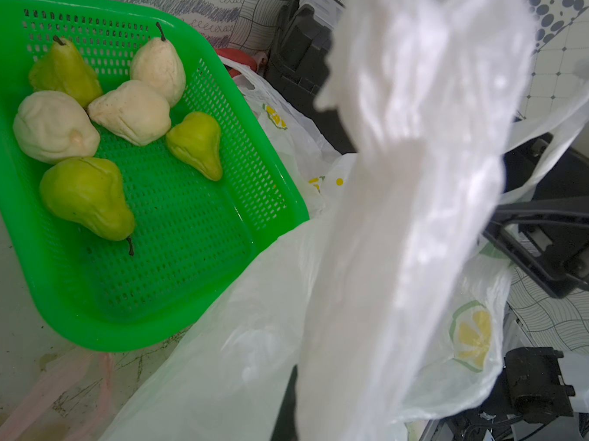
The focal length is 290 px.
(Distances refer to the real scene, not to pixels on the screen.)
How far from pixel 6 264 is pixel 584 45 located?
894mm

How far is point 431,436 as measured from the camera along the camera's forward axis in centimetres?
43.1

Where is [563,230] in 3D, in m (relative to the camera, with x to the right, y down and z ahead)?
(0.160, 0.005, 0.165)

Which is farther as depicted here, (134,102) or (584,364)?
(584,364)

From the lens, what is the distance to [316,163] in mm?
515

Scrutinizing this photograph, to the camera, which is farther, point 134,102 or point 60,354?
point 134,102

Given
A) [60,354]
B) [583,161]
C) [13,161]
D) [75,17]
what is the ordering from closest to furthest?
[583,161] → [13,161] → [60,354] → [75,17]

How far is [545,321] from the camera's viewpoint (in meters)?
0.670

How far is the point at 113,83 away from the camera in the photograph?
41.1 centimetres

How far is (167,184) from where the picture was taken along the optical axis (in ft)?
1.304

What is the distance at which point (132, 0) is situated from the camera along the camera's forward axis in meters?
0.452

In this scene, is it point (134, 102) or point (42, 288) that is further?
point (134, 102)

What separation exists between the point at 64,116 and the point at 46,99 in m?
0.021

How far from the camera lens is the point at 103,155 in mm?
370

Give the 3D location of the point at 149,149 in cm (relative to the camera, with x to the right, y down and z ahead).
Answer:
(-19.5, -9.0, 40.6)

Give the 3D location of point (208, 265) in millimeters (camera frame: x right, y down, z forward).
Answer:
(-108, 53, 379)

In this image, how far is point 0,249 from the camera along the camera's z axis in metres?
0.289

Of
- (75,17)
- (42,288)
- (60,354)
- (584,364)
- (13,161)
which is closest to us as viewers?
(42,288)

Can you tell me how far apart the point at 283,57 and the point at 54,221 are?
1.250 feet

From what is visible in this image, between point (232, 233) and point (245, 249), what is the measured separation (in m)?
0.029

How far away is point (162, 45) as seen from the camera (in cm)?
38.4

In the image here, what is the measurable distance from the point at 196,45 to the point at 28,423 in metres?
0.429

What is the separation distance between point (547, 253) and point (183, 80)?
1.487 ft
